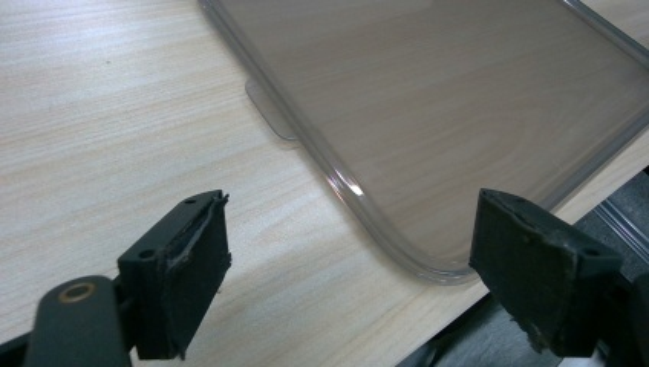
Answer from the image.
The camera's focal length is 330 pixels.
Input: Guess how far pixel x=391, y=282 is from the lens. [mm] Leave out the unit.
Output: 139
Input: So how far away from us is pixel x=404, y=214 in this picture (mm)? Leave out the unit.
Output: 157
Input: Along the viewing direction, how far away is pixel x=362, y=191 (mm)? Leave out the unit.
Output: 158
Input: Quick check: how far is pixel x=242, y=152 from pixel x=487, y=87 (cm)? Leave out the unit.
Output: 16.7
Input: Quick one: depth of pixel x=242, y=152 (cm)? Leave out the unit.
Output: 15.5
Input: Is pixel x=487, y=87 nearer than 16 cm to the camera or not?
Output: no
